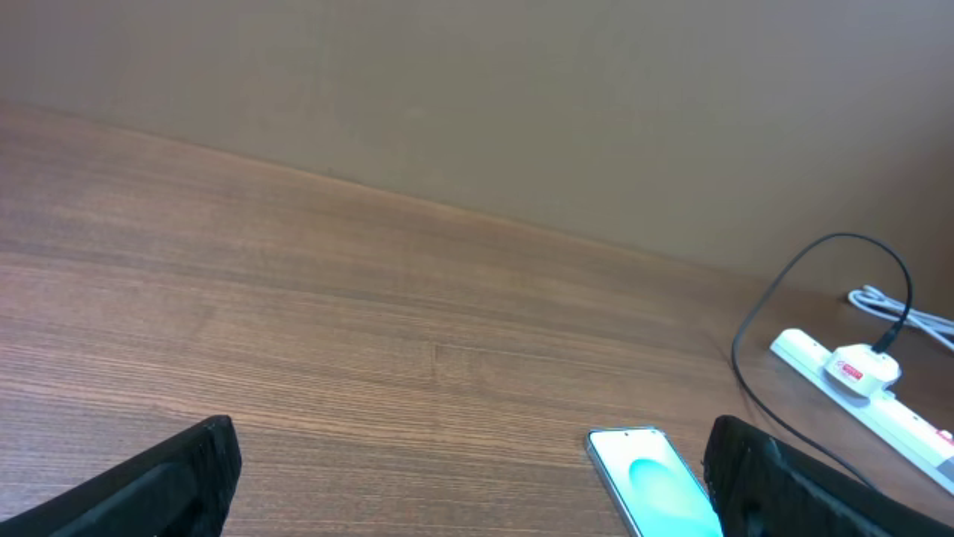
the phone offset from gripper (L/R) (cm; count left as positive): -11.9
the phone forward offset from the jaw tips along the gripper's axis (cm): 14.3
the phone offset above or below gripper aim (wrist camera) (cm; positive means down): +19.7
